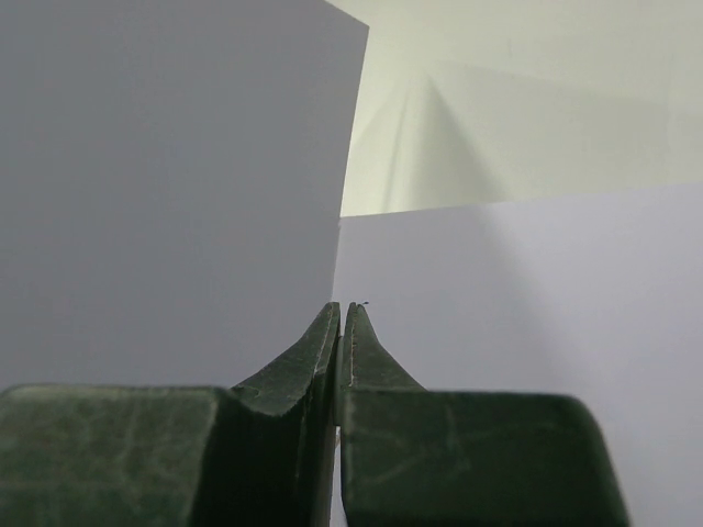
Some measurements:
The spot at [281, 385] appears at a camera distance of eight centimetres.
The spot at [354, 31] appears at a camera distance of fifty-six centimetres.
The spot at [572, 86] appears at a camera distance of forty-eight centimetres.
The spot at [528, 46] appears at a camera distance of fifty-two centimetres.
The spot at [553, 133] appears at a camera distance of forty-nine centimetres.
